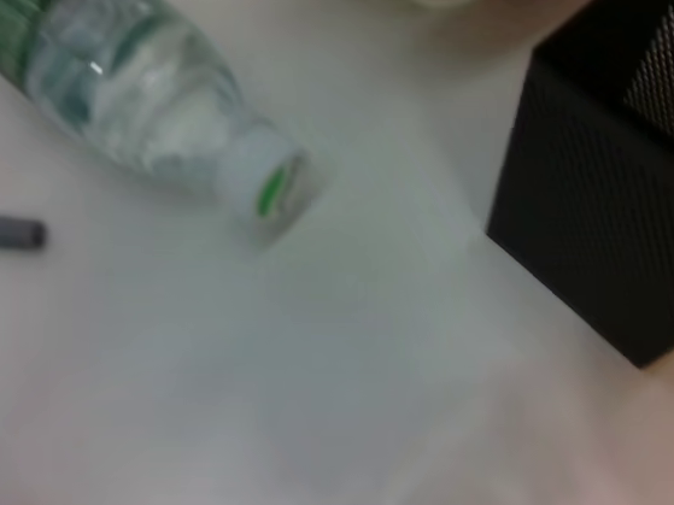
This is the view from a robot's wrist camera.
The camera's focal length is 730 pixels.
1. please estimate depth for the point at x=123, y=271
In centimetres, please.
roughly 27.0 centimetres
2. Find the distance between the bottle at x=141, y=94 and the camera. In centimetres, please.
roughly 24.8 centimetres
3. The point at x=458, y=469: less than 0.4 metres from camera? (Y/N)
Y
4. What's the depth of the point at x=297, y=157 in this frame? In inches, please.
roughly 9.7 inches
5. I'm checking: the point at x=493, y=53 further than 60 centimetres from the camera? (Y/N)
N
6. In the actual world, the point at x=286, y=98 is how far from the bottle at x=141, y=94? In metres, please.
roughly 0.063 metres
